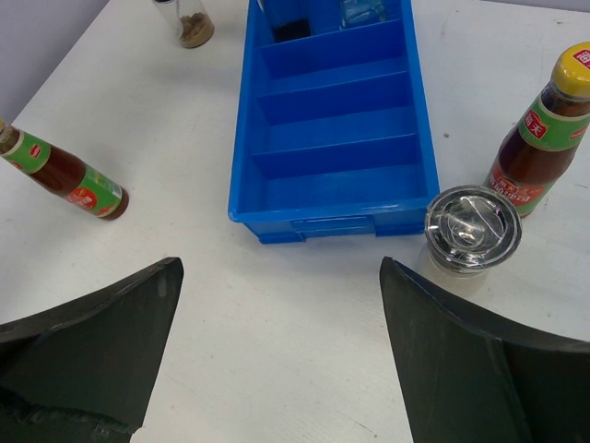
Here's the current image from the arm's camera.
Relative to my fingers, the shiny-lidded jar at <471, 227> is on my right.
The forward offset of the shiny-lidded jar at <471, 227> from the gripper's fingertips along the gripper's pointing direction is 3.0 inches.
